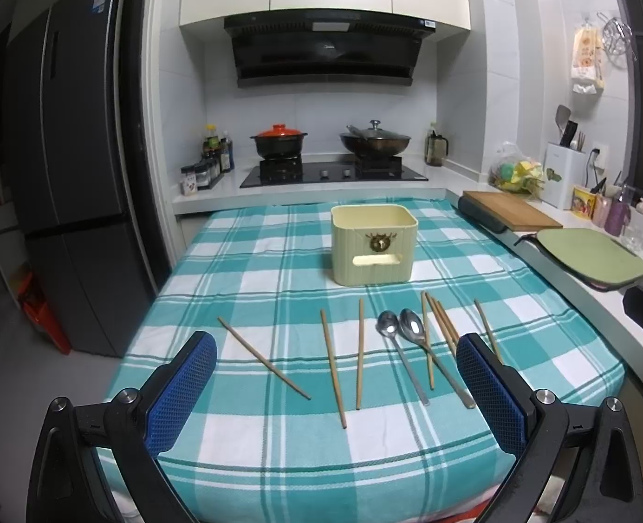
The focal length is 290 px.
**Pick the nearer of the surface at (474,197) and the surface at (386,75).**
The surface at (474,197).

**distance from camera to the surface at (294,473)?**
Roughly 24.5 centimeters.

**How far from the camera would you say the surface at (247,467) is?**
Roughly 24.8 centimeters.

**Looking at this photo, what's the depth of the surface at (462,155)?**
Roughly 119.5 centimeters.

